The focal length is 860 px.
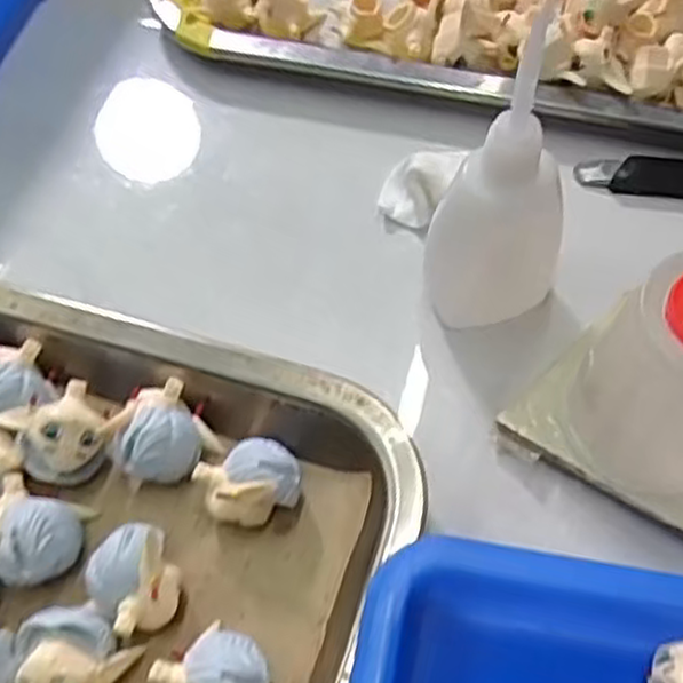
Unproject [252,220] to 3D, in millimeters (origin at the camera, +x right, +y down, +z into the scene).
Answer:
(-32, -44, 324)

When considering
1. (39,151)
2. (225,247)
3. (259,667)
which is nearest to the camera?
(259,667)

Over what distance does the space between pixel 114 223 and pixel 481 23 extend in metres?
0.16

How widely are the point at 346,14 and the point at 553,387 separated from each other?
0.18 m

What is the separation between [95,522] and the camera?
0.865ft

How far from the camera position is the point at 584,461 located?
260mm

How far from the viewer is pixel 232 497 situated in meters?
0.25

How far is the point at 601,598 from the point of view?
0.23 meters

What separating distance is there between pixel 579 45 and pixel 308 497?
7.82 inches

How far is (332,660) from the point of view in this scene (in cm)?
23.7

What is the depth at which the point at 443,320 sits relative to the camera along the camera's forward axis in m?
0.30

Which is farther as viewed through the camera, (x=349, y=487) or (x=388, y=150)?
(x=388, y=150)

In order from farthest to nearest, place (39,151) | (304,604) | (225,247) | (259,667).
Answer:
(39,151), (225,247), (304,604), (259,667)

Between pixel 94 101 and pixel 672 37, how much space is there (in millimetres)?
227

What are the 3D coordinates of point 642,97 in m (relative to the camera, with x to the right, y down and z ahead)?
(0.117, -0.094, 0.330)

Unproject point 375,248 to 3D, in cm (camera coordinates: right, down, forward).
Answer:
(1.3, -3.3, 31.6)

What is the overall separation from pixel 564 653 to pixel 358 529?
7.0 cm

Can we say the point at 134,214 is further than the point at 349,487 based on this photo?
Yes

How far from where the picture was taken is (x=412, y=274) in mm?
309

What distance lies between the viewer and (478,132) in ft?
1.12

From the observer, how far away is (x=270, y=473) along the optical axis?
0.814 feet

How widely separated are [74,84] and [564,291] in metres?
0.21

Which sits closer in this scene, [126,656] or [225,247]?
[126,656]
